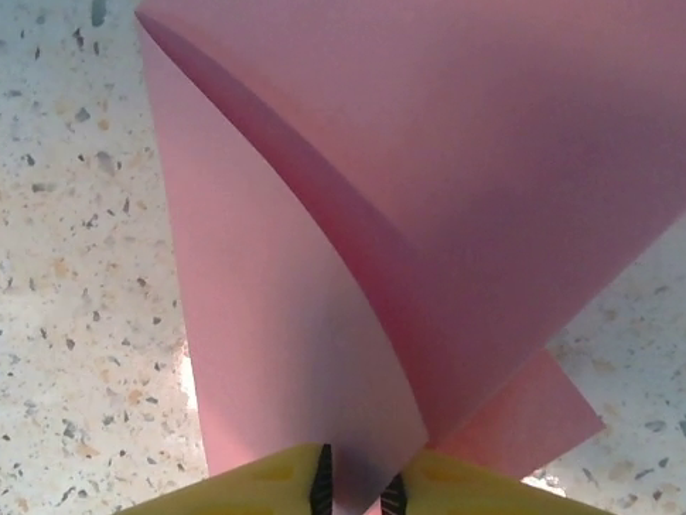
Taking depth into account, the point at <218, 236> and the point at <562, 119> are 7 cm apart.
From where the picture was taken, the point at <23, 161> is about 12 cm away.
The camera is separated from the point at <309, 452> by 8 cm.
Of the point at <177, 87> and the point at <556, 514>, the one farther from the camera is the point at <177, 87>.
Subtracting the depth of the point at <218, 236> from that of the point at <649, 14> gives -2 cm.
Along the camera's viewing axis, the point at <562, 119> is 9 cm out.
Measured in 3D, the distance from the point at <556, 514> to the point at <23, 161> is 12 cm.
